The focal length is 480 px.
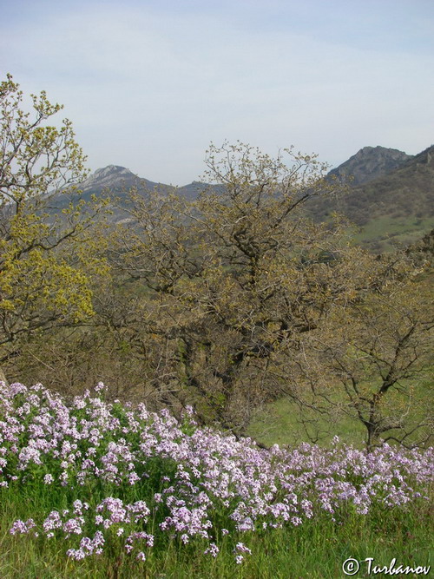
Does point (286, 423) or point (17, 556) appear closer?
point (17, 556)

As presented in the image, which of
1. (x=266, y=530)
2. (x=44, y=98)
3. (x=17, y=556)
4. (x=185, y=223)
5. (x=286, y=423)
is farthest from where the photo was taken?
(x=286, y=423)

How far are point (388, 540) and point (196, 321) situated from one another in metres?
8.31

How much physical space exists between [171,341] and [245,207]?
4078mm

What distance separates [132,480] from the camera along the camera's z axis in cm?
484

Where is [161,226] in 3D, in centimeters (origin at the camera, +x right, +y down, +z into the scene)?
(-160, -179, 1373)

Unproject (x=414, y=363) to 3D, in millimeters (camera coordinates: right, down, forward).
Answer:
(6187, 2312, 15055)

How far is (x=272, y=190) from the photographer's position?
13.8 m

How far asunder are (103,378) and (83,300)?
1.82 meters

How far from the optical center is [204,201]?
45.4ft

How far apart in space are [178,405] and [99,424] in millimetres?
6284

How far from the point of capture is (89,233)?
11578 mm

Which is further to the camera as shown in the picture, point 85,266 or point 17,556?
point 85,266

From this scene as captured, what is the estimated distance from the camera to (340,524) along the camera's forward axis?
4953 mm

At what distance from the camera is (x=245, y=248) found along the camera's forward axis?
43.8 ft

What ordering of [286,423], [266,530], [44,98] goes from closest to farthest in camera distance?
[266,530], [44,98], [286,423]

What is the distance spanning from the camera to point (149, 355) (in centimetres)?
1191

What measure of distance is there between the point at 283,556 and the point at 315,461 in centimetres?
264

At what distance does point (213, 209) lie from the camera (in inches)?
539

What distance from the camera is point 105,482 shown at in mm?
4902

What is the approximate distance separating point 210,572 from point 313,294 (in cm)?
875

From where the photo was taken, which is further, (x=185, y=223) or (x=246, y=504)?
(x=185, y=223)

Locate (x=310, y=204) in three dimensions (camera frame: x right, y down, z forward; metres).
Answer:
(3.64, -3.31, 18.72)
